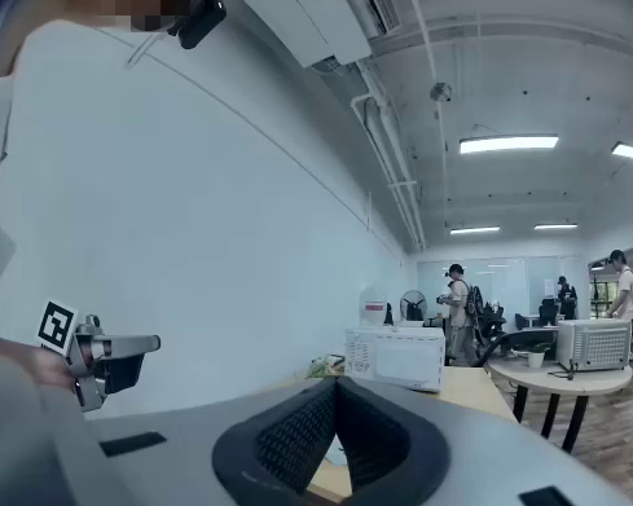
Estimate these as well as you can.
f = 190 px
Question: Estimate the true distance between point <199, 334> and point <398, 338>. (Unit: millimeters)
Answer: ~842 mm

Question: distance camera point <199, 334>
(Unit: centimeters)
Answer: ~71.4 cm

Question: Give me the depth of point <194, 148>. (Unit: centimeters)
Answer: ~78.9 cm

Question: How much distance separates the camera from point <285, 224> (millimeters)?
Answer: ~1266 mm

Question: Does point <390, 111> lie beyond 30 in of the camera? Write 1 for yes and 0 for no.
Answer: 1

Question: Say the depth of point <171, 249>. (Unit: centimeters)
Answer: ~68.2 cm

